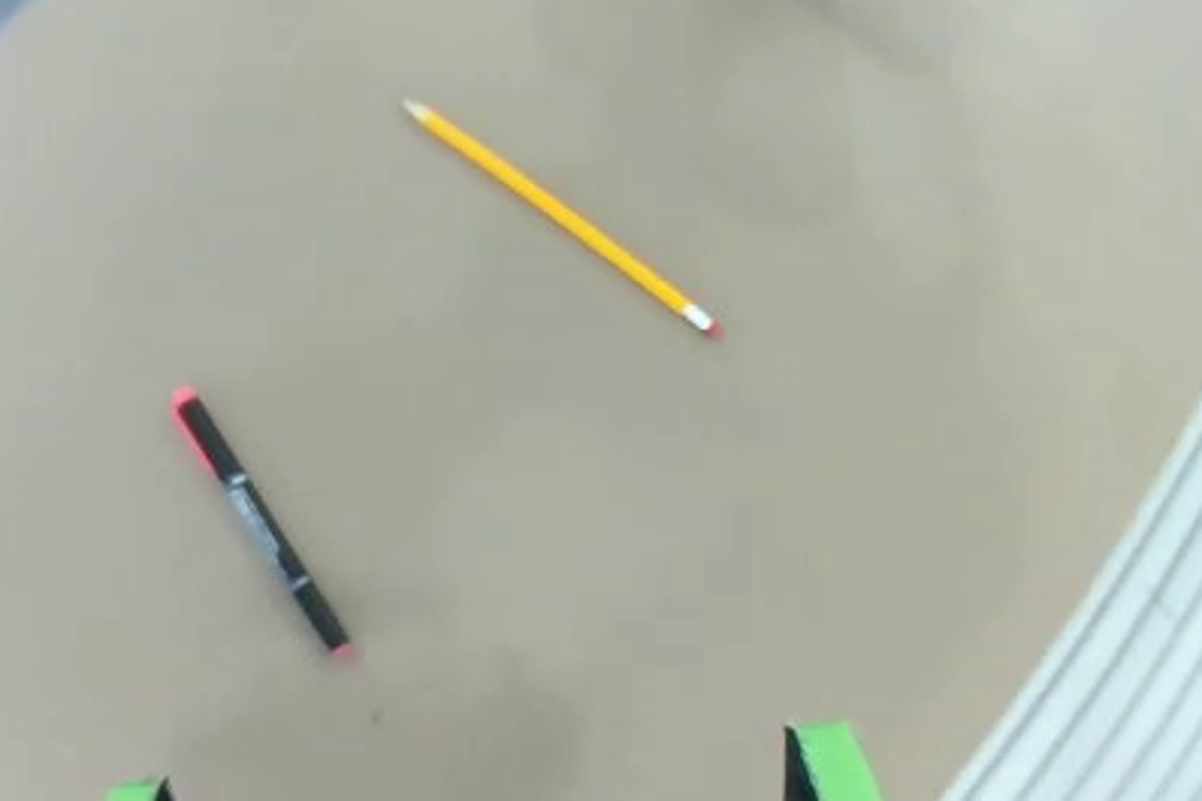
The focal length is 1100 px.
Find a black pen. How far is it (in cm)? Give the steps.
Pixel: (191, 412)
Edge pixels: (177, 391), (343, 657)
Span in pixels = sqrt((343 - 177)^2 + (657 - 391)^2) = 314 px
Actual span: about 13.8 cm
Depth = focal length * actual span / span in pixels = 1100 * 13.8 / 314 = 48.3 cm
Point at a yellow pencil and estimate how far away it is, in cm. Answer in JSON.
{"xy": [424, 116], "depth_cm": 50.0}
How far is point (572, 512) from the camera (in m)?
0.479
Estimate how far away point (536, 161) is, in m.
0.502
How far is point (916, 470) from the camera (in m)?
0.487
